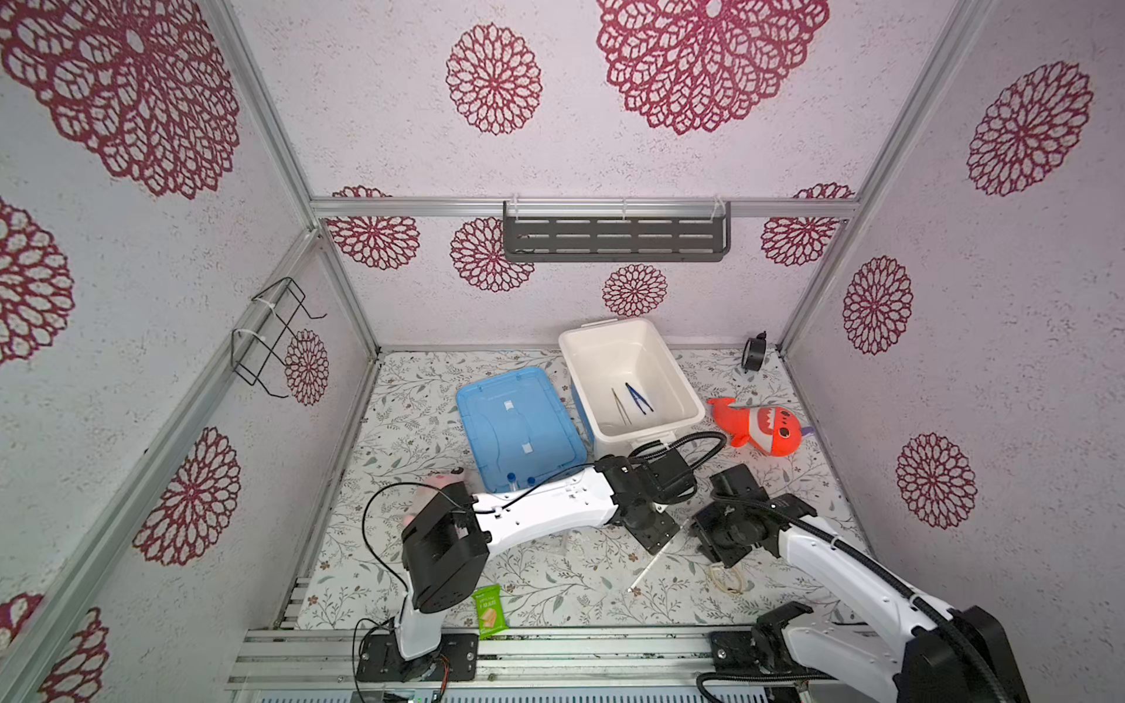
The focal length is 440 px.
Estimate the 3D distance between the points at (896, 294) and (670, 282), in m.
0.476
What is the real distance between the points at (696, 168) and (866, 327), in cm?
51.5
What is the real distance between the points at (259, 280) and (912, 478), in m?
1.301
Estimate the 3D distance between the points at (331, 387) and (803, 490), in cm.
113.3
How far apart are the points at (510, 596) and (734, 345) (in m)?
0.893
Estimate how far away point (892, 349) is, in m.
0.906
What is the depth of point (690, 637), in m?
0.791
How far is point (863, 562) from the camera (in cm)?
50.5
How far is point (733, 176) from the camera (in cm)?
91.5
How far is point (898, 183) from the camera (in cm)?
88.0
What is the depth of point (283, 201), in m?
0.895
